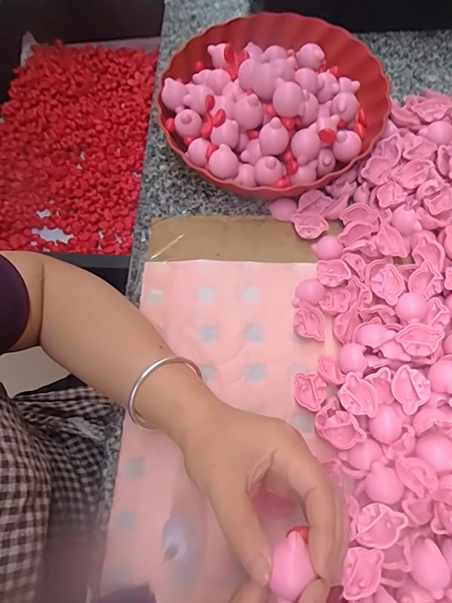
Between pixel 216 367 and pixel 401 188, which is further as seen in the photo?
pixel 401 188

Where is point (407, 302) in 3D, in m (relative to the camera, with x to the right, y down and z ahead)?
(0.162, 0.001, 0.340)

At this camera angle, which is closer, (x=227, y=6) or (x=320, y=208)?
(x=320, y=208)

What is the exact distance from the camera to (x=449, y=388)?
0.930ft

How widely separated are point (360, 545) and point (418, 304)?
20.0 centimetres

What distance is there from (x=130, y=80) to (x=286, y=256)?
0.620m

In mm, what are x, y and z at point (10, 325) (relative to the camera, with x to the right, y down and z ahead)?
(-154, 18, 296)

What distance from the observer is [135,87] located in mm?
801

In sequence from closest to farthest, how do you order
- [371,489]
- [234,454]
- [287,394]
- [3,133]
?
[234,454], [371,489], [287,394], [3,133]

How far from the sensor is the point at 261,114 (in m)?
0.381

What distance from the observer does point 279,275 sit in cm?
38.6

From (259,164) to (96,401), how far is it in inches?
13.32

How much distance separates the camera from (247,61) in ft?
1.329

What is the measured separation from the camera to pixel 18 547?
0.843 feet

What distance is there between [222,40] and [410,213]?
0.303m

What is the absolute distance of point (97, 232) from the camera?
0.710m

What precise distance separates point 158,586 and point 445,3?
26.38 inches

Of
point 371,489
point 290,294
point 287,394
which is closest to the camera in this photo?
point 371,489

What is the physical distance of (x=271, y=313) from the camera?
14.64 inches

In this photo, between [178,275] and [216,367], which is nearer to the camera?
[216,367]

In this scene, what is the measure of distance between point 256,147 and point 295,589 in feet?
1.189

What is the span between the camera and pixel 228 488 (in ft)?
0.711

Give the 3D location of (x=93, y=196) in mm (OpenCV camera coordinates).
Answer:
(-231, -183, 721)
